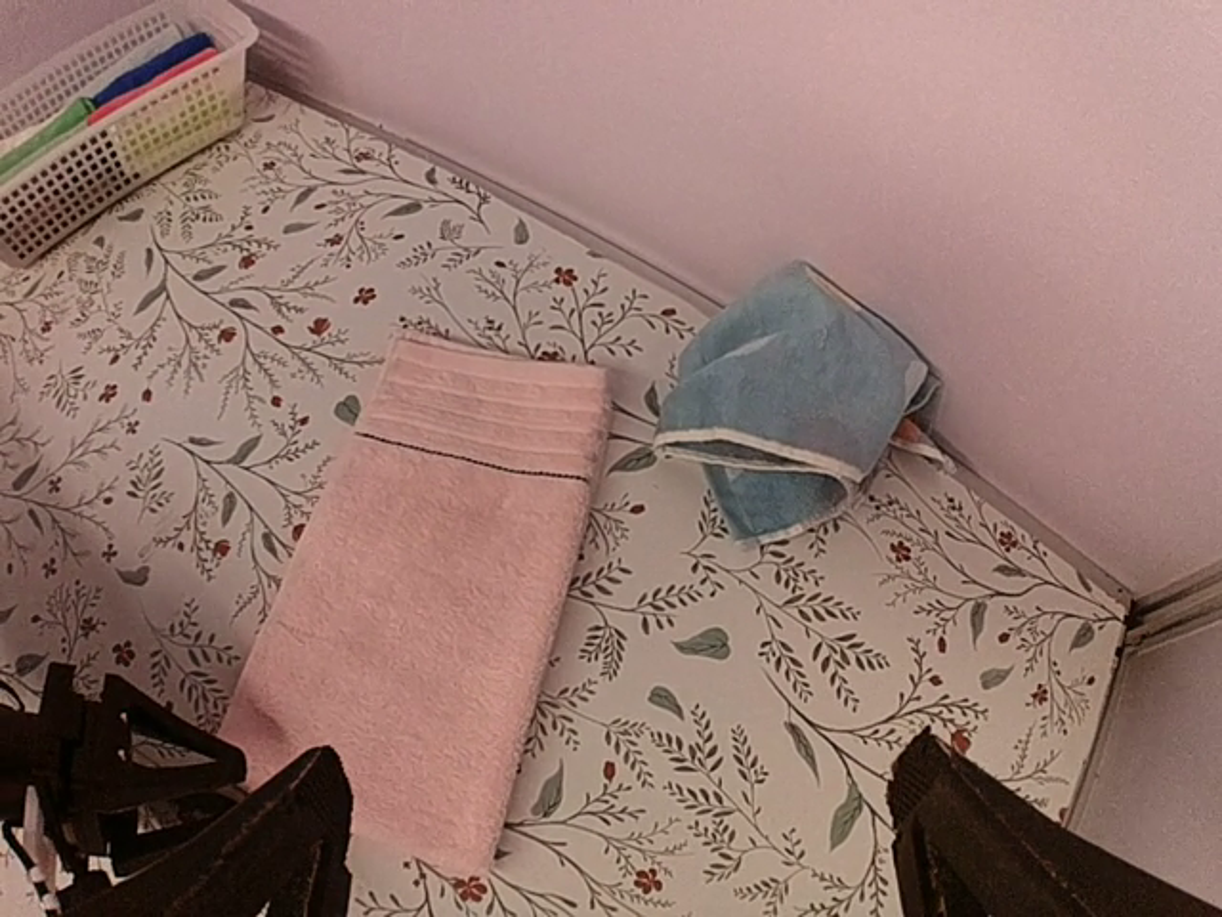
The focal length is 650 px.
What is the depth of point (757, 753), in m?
0.32
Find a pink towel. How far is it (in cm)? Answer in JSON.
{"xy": [405, 640], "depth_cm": 32.9}
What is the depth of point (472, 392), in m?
0.39
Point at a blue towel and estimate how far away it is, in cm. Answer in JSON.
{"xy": [795, 390], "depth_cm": 35.1}
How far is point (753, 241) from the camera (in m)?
0.41
